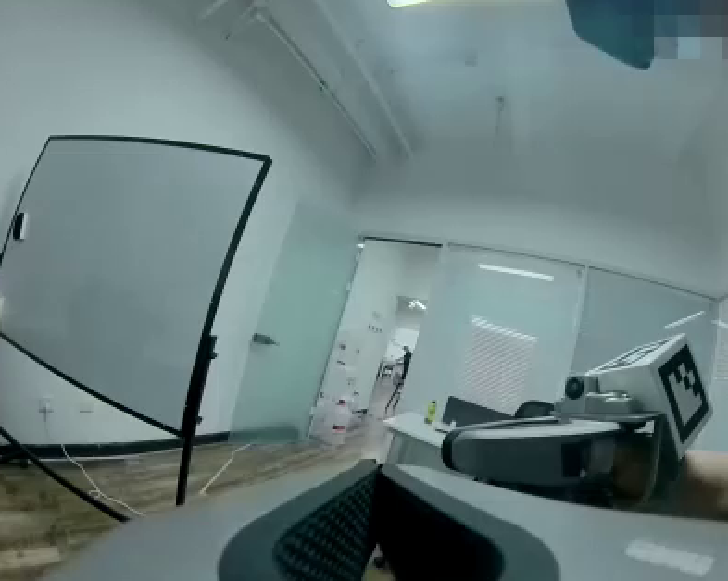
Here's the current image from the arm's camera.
### Please determine whether the surface at column 380, row 108 is closer to the camera than the surface at column 619, row 272. Format: JSON
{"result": false}

### Checking: how far is the surface at column 339, row 424 from my camera right now (metres)? Format: JSON
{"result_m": 2.99}

### Depth estimate for the surface at column 315, row 404, please. (Unit: metres) Format: JSON
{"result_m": 2.95}

### If I'm looking through this camera, how far away is the surface at column 454, row 163 (metres)? Format: JSON
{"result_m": 2.87}

### Looking at this photo, what's the depth of the surface at column 326, row 419 (metres)? Format: JSON
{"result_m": 3.02}

### What's the depth to the surface at column 365, row 115 (metres)? Format: JSON
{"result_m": 2.80}

### The surface at column 380, row 108 and the surface at column 315, row 404: distance (metres)? Format: JSON
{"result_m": 3.31}

